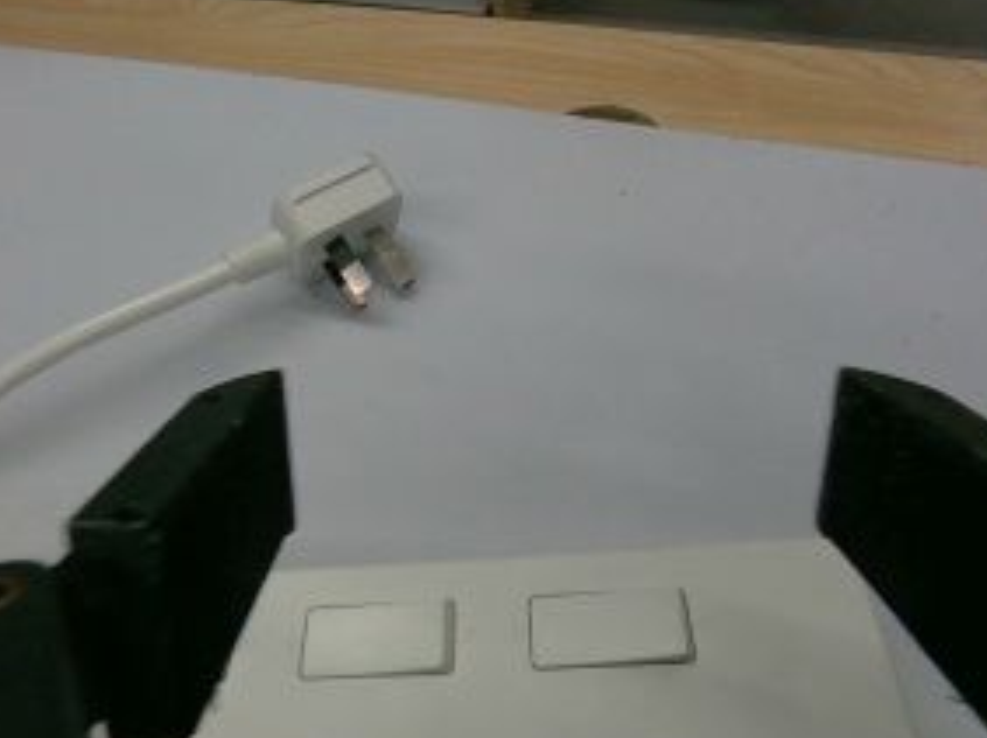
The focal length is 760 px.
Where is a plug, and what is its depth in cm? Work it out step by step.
Location: (337, 215)
Edges: (320, 175), (369, 284)
Size in pixels = sqrt((369 - 320)^2 + (284 - 175)^2) = 120 px
True size: about 3.4 cm
Depth = focal length * true size / size in pixels = 760 * 3.4 / 120 = 21.5 cm
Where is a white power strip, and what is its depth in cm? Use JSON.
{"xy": [666, 666], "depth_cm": 13.7}
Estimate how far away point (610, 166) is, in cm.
26.4
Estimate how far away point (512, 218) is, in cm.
25.3
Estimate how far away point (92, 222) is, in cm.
27.9
